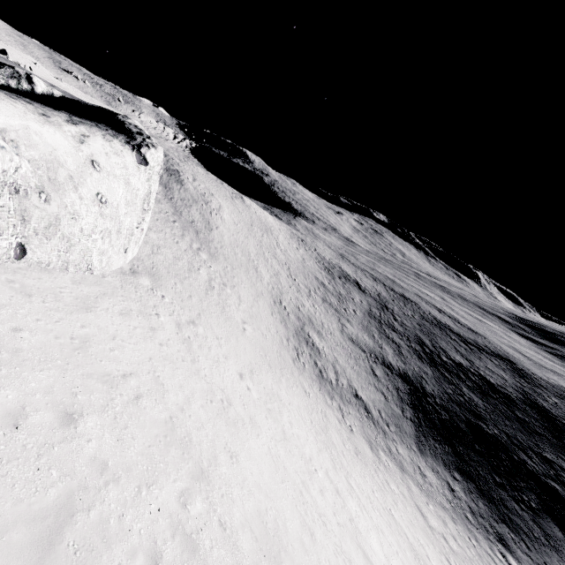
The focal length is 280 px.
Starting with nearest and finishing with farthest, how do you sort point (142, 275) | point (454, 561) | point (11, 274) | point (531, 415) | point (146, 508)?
point (146, 508) → point (11, 274) → point (142, 275) → point (454, 561) → point (531, 415)

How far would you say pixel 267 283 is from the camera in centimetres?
3956

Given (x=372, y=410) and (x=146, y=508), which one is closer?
(x=146, y=508)

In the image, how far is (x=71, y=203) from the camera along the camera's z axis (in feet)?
39.1

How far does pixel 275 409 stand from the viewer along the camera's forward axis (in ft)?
64.8

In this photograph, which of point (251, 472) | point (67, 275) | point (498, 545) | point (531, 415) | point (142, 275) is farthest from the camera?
point (531, 415)

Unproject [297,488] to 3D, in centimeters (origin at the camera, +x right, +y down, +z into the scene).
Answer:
(68, 962, 1319)

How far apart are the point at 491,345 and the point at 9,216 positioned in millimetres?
97699

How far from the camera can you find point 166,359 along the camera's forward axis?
13.3 m

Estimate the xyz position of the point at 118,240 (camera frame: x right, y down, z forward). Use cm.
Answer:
(-924, -237, 1595)

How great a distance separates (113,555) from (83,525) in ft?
2.67

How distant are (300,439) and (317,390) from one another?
11510 mm

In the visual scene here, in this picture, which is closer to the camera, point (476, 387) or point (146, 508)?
point (146, 508)

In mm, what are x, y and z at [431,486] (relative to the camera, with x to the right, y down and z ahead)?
(15320, 21048, 29094)

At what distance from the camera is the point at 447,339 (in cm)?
6719

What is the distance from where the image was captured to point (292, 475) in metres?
14.0

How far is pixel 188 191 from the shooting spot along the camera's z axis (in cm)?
3906

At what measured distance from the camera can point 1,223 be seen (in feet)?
30.6

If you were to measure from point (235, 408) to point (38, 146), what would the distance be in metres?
14.2

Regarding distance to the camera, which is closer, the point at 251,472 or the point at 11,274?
the point at 11,274

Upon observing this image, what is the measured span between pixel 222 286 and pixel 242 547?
23.3 m

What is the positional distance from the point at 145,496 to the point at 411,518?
23.9 meters

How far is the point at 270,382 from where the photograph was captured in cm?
2298
